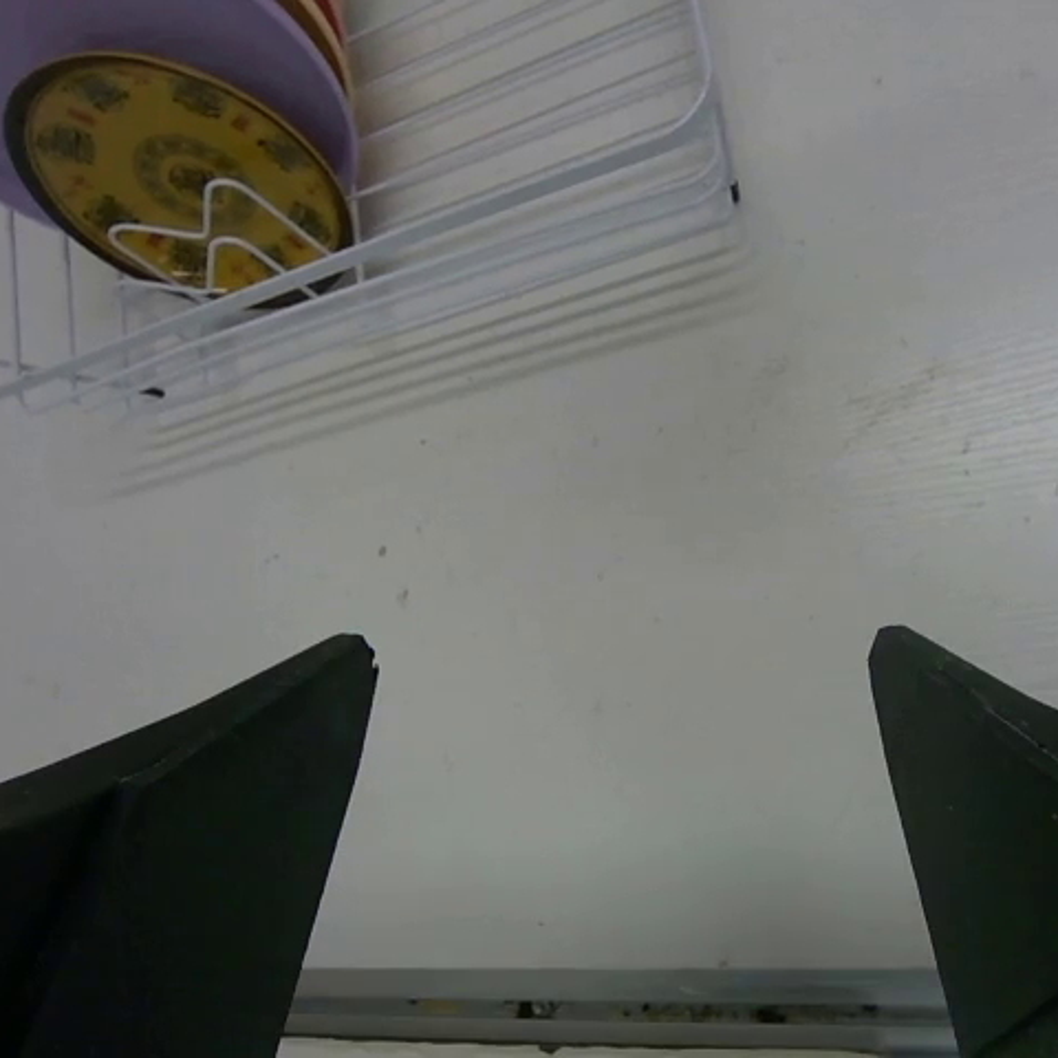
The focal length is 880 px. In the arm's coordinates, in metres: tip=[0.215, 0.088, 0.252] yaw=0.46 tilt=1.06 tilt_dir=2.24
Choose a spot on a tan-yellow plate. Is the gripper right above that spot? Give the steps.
Tan-yellow plate: at (120, 137)
Where the gripper would land: (838, 656)
Error right in the image ≈ -0.295 m
Error up in the image ≈ 0.239 m
Image right, in the arm's axes = (cos(yaw), sin(yaw)) = (cos(0.46), sin(0.46)) = (0.896, 0.444)
Image up, in the arm's axes = (-sin(yaw), cos(yaw)) = (-0.444, 0.896)
Move = error right × image right + error up × image up = -0.295 × (0.896, 0.444) + 0.239 × (-0.444, 0.896) = (-0.370, 0.083) m
Goal = tip + move = (0.215, 0.088) + (-0.370, 0.083) = (-0.155, 0.171) m
Distance to move = √((-0.370)² + 0.083²) = 0.379 m
Lined up (within 0.02 m)? 0.379 ≥ 0.02, so no
